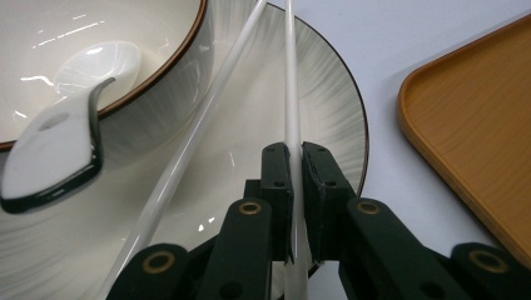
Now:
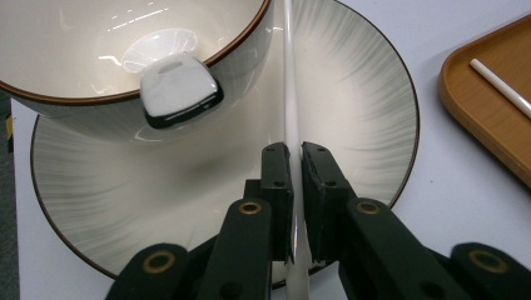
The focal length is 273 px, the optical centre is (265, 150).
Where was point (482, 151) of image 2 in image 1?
[436, 177]
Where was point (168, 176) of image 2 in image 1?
[107, 206]
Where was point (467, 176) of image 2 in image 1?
[420, 204]
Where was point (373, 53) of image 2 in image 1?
[329, 73]
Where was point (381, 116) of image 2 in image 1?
[334, 143]
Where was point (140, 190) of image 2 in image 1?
[75, 222]
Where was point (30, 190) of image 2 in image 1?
out of view
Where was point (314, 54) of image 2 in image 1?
[272, 70]
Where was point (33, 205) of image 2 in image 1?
out of view
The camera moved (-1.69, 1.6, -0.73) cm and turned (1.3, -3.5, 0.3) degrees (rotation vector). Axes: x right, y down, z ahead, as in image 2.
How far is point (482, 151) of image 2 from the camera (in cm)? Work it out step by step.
Same point in image 1: (436, 177)
Lens distortion: small
Corrected for the turn = (436, 177) rotated by (-1.3, 3.5, -0.3) degrees = (461, 184)
Disparity in y = 184 - 151 = 33 px
Pixels from centre = 184 - 150 = 34 px
Depth = (focal length · move down - pixels from centre · move ahead) / disparity = (273 · 1.6 - 34 · (-0.73)) / 33 = (436.8 - (-24.82)) / 33 = 461.62 / 33 = 14.0 cm
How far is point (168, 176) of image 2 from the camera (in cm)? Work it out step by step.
Same point in image 1: (107, 206)
Lens distortion: small
Corrected for the turn = (107, 206) rotated by (-1.3, 3.5, -0.3) degrees = (128, 211)
Disparity in x = 128 - 168 = -40 px
Pixels from centre = 128 - 265 = -137 px
Depth = (focal length · move right - pixels from centre · move ahead) / disparity = (273 · (-1.69) - (-137) · (-0.73)) / (-40) = (-461.37 - 100.01) / (-40) = -561.38 / (-40) = 14.0 cm
